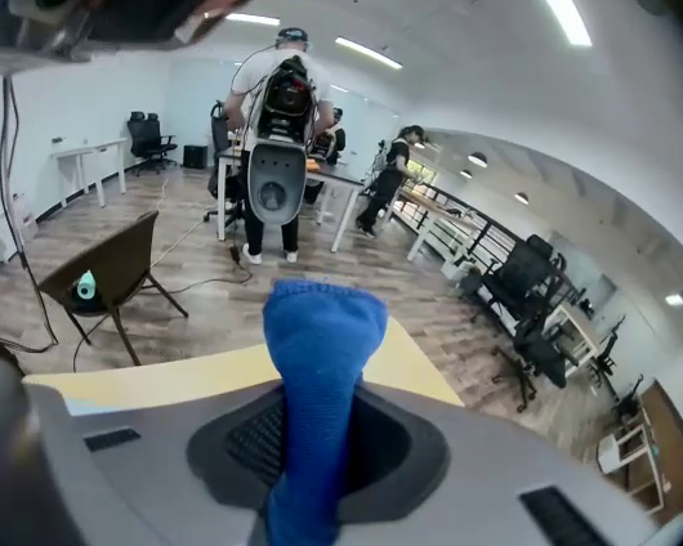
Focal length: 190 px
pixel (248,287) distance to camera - 127 cm.
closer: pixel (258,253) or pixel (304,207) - Pixel (258,253).
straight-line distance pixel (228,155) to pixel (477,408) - 255 cm.
